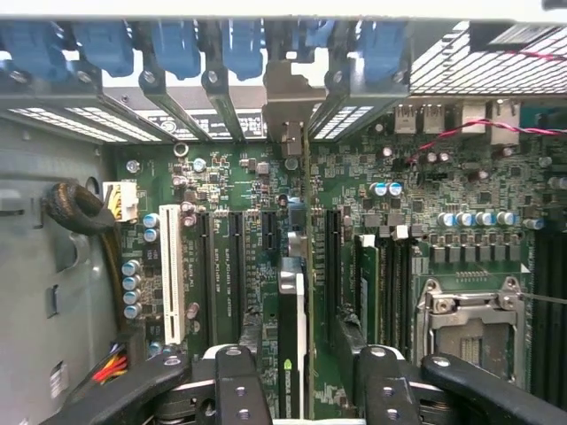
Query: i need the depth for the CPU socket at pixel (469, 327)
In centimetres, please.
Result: Maybe 23.4 centimetres.
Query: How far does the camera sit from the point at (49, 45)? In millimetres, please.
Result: The camera is 99 millimetres from the point at (49, 45).
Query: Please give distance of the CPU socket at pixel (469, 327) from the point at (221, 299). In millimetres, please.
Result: It's about 167 millimetres.
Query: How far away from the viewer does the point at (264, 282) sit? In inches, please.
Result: Estimated at 9.0 inches.
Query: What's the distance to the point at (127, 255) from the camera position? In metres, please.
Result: Depth: 0.222 metres.
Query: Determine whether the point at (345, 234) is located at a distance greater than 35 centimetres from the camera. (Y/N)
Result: N
